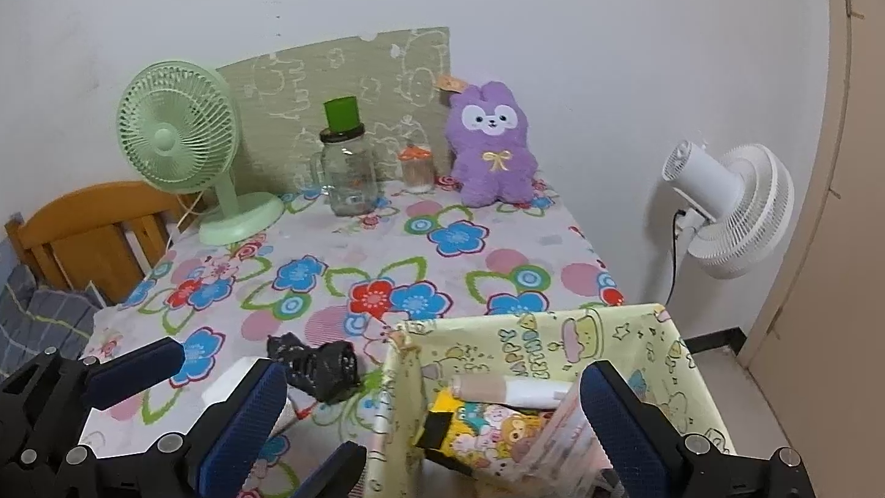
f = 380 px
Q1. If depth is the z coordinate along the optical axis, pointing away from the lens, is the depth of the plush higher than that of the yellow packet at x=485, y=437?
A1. yes

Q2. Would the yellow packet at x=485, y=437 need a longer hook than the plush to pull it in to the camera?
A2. no

